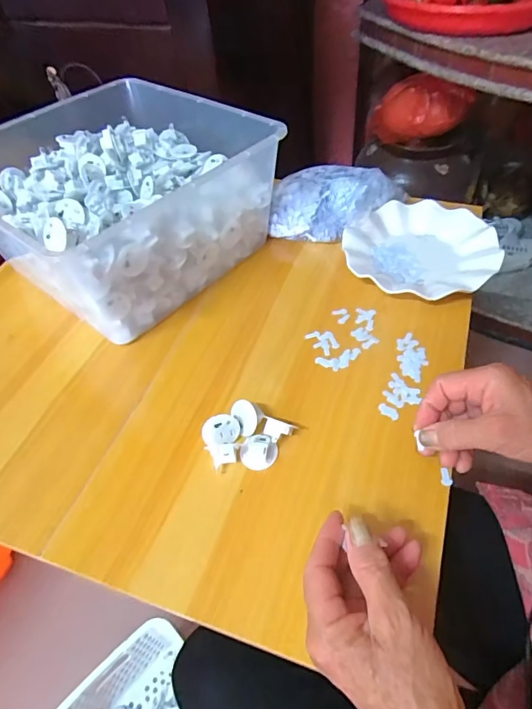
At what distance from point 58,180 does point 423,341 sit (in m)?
0.465

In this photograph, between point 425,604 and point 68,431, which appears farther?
point 68,431

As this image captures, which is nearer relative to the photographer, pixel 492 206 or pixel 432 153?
pixel 432 153

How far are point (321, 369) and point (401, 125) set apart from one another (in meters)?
0.828

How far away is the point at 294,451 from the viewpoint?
0.390m

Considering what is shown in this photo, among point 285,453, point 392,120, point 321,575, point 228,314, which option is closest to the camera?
point 321,575

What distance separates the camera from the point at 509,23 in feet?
2.602

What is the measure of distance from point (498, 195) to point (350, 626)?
1362 mm

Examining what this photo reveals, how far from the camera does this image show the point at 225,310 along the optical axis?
20.58 inches

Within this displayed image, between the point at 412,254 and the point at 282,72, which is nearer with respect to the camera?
the point at 412,254

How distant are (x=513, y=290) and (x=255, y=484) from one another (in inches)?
41.09

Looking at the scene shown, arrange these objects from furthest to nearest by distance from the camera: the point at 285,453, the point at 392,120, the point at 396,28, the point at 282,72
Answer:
1. the point at 282,72
2. the point at 392,120
3. the point at 396,28
4. the point at 285,453

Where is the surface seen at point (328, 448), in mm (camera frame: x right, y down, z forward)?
(58, 86, 391)

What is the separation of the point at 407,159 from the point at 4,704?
139.5 cm

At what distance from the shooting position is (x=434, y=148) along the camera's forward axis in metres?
1.067

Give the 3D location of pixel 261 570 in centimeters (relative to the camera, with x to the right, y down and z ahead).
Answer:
(-0.2, 16.3, 32.3)

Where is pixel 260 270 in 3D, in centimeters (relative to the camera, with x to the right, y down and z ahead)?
(-0.4, -10.5, 57.8)

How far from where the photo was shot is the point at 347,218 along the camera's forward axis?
573 millimetres

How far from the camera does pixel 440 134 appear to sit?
1.043m

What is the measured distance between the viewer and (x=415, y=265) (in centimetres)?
53.5

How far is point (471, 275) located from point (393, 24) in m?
0.686

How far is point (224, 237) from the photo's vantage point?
51.4cm

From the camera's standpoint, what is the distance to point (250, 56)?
1098mm
